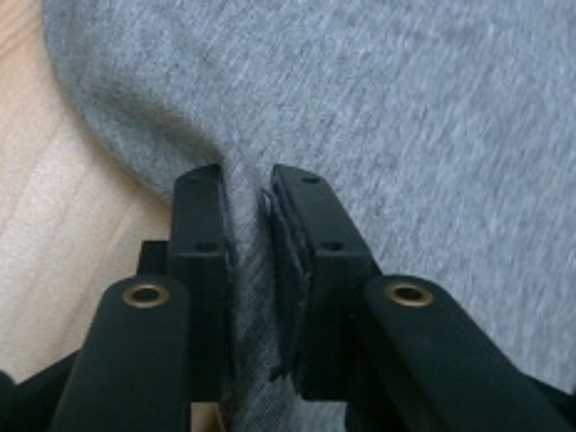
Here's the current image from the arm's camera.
Q: Measure the straight-line distance from the point at [321, 316] to the point at [562, 83]. Report lengths in inches.
A: 3.9 inches
Q: Measure the straight-line distance from the point at [326, 217] to the point at [237, 33]. Report lengths in inches.
A: 2.2 inches
Q: Measure the straight-line distance from the point at [242, 391] to the point at [376, 386]. Report lengths in inches.
A: 1.0 inches
Q: Report the depth value at the point at [505, 95]. Report lengths in inches.
A: 5.3 inches
Q: How far away does the point at [562, 83] sit from the point where this was shot in inches?
A: 5.6 inches
Q: Find the difference in distance from the camera, the point at [237, 33] versus the point at [326, 217]. Report lengths in inches.
A: 1.4 inches
Q: Estimate the distance from the camera to the point at [242, 391]. Report lengths in inches.
A: 3.4 inches
